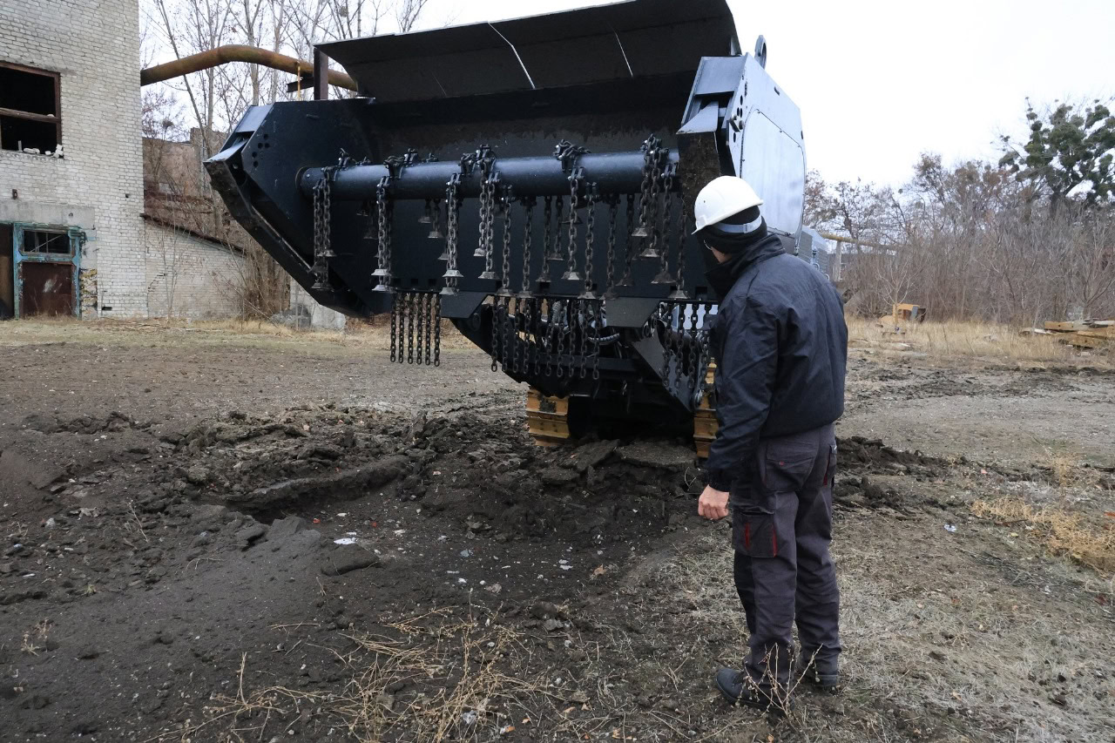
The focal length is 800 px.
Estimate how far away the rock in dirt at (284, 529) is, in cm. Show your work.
Edge pixels: (266, 538), (305, 521)
Physical size: about 20.2 cm
Size in pixels = sqrt((305 - 266)^2 + (538 - 521)^2) = 43 px
Distance = focal length * physical size / size in pixels = 800 * 20.2 / 43 = 375.8 cm
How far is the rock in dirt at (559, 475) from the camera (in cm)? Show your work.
Edge pixels: (540, 476), (579, 476)
Physical size: about 23.9 cm
Size in pixels = 579 - 540 = 39 px
Distance = focal length * physical size / size in pixels = 800 * 23.9 / 39 = 490.3 cm
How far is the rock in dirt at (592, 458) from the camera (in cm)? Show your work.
Edge pixels: (568, 466), (617, 441)
Physical size: about 36.0 cm
Size in pixels = sqrt((617 - 568)^2 + (466 - 441)^2) = 55 px
Distance = focal length * physical size / size in pixels = 800 * 36.0 / 55 = 523.6 cm
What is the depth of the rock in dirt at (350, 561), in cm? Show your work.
Edge pixels: (322, 572), (378, 557)
Physical size: about 25.3 cm
Size in pixels = sqrt((378 - 322)^2 + (572 - 557)^2) = 58 px
Distance = focal length * physical size / size in pixels = 800 * 25.3 / 58 = 349.0 cm
